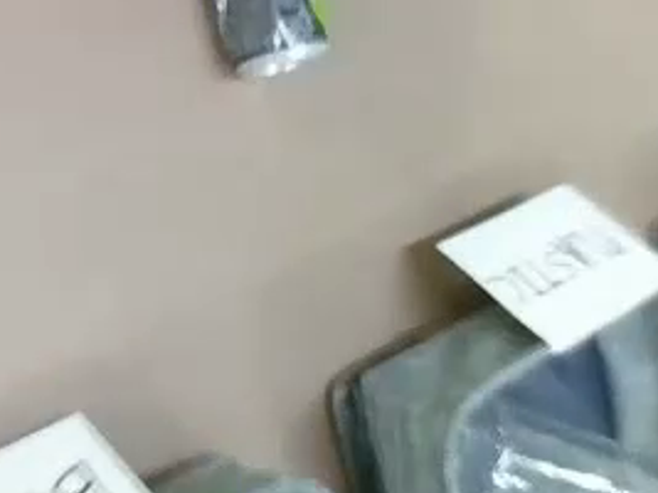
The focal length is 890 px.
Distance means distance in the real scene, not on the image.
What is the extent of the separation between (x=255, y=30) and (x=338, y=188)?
0.11 m

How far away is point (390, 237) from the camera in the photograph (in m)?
0.54

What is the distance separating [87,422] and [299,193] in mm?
181

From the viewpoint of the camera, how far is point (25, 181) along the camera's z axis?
1.360ft

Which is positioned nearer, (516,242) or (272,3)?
(272,3)

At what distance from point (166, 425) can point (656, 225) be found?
18.13 inches

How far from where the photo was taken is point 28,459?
38.2cm

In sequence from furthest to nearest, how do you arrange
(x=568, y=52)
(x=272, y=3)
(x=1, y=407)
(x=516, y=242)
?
1. (x=568, y=52)
2. (x=516, y=242)
3. (x=272, y=3)
4. (x=1, y=407)

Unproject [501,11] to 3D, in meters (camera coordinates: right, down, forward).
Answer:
(0.126, -0.170, 0.625)

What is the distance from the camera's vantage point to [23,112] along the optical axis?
1.367ft

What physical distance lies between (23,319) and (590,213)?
36.3 centimetres

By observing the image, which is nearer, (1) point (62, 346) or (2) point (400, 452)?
(1) point (62, 346)

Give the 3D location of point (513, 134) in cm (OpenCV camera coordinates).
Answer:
(13.0, -7.9, 61.7)

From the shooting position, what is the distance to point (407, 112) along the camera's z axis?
560mm

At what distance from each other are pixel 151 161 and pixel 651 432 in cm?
43.6

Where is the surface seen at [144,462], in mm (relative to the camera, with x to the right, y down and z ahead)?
(-93, 109, 438)

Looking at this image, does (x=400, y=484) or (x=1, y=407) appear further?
(x=400, y=484)

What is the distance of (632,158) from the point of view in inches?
27.56

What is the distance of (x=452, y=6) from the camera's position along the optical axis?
594 mm

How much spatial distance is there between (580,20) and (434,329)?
0.29 meters

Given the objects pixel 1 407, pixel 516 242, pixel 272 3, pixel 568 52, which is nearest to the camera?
pixel 1 407

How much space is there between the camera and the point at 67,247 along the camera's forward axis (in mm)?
425

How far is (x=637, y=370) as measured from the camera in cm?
64.8
